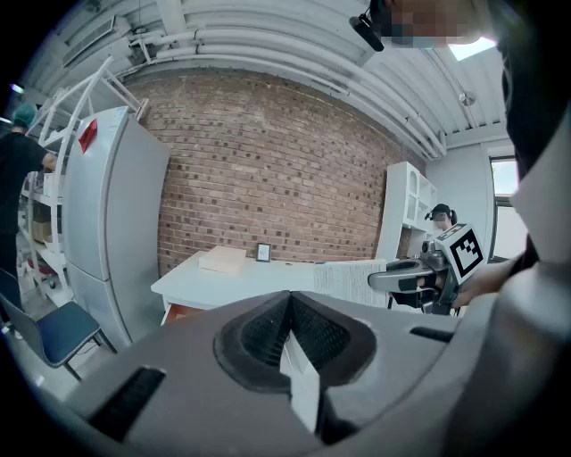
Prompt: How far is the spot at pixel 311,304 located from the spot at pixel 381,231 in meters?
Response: 1.654

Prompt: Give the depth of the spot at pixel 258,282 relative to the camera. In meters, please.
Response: 0.708

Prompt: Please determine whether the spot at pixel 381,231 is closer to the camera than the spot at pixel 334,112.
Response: No.

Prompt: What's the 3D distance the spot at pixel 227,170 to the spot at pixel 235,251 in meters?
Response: 0.625

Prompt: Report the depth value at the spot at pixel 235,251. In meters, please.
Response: 0.965

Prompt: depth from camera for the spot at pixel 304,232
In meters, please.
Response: 1.166

